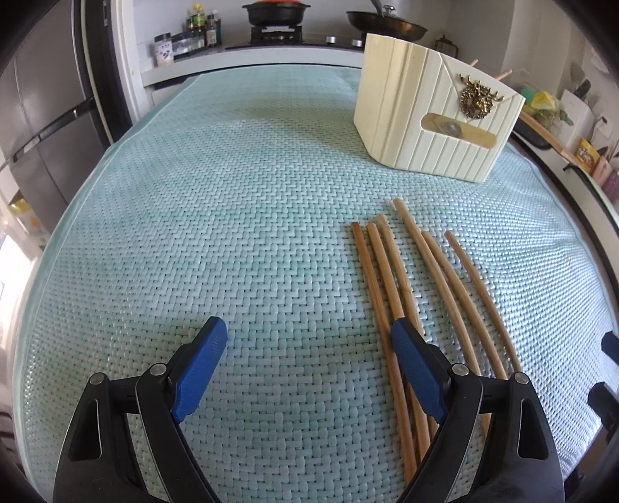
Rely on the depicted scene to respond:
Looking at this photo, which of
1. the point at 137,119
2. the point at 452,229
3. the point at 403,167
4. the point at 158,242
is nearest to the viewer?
the point at 158,242

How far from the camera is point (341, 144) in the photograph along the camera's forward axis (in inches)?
9.25

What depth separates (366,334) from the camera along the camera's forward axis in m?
0.121

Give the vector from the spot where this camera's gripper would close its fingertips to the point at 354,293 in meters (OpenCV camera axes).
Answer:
(0.027, -0.013, 0.005)

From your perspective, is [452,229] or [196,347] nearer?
[196,347]

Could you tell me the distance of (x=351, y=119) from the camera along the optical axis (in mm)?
279

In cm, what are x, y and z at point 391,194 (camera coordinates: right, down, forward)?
(7.2, -5.3, 19.1)

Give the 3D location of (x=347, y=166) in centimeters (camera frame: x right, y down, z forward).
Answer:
(3.7, -8.3, 20.8)

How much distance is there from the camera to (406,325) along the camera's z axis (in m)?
0.104

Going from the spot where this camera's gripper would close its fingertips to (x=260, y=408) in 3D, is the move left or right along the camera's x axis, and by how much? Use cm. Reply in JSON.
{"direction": "left", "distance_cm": 2.2}

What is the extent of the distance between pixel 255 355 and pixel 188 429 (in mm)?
56

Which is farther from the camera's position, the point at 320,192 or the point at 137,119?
the point at 137,119

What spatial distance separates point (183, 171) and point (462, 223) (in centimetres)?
26.1

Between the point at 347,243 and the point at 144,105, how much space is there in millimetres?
760

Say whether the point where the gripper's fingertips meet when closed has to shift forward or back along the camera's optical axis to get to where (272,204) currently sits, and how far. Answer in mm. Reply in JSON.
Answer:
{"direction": "forward", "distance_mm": 44}

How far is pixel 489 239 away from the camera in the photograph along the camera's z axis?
170mm

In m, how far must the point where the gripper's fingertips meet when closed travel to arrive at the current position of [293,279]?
0.024

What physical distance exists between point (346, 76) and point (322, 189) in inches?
18.31

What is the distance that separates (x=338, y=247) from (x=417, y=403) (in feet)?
0.348

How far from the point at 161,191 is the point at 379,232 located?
0.614 ft

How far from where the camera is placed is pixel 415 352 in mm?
87

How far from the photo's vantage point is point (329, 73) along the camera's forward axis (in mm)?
452

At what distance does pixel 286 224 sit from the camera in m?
0.163

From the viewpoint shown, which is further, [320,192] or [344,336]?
[320,192]

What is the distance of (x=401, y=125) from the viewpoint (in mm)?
174

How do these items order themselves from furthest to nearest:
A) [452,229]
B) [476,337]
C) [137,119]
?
[137,119], [452,229], [476,337]

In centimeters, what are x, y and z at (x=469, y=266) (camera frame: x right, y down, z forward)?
(11.6, 0.7, 14.2)
